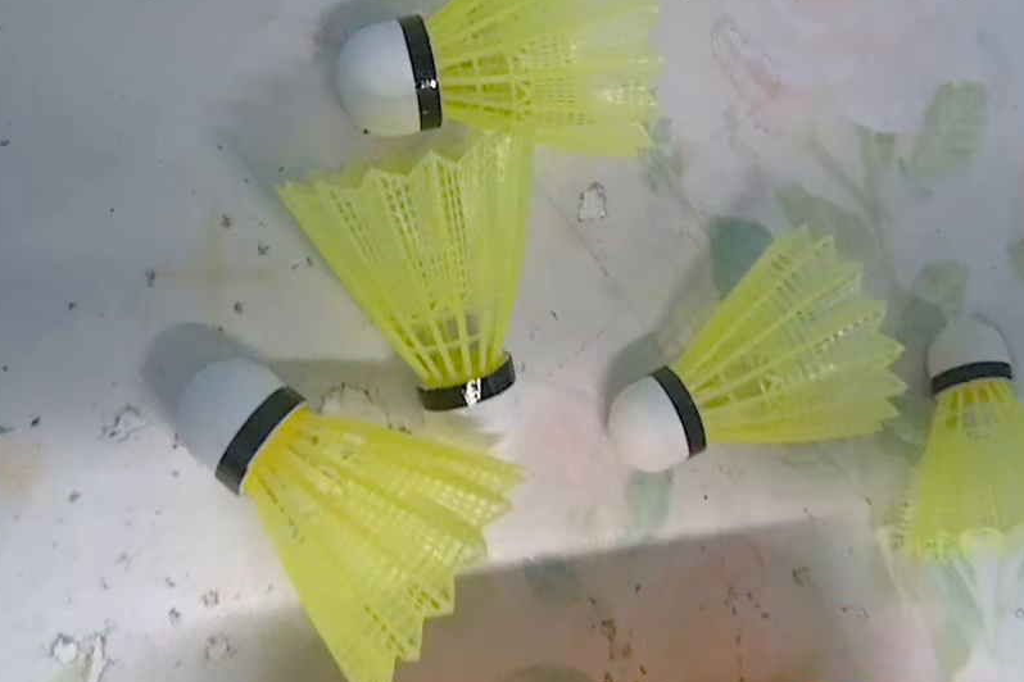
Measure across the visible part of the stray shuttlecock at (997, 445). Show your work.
Real size ≈ 8.0 cm
Opposite edges: (984, 321), (1008, 547)
Size in the image = √((1008 − 984)² + (547 − 321)²) = 227 px
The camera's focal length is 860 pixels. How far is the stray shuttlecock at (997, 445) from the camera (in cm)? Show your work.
Distance from the camera = focal length × real size / size in the image = 860 × 8.0 / 227 = 30.3 cm
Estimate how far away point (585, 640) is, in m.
0.262
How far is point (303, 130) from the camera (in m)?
0.231
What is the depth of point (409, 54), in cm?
21.7
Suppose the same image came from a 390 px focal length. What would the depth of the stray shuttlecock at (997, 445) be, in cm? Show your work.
Distance from the camera = focal length × real size / size in the image = 390 × 8.0 / 227 = 13.7 cm
